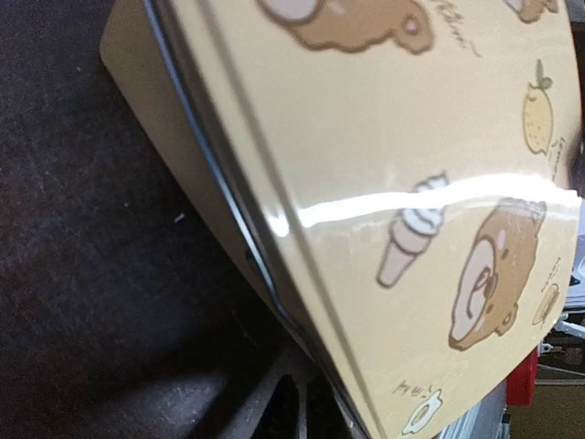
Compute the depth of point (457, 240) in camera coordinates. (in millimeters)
67 mm
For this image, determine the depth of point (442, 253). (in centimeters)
6.6 cm
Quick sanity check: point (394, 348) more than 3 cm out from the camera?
Yes
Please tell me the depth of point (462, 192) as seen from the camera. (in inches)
2.5 in
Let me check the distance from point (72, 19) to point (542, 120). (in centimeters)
15.0 cm
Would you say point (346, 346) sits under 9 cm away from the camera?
Yes
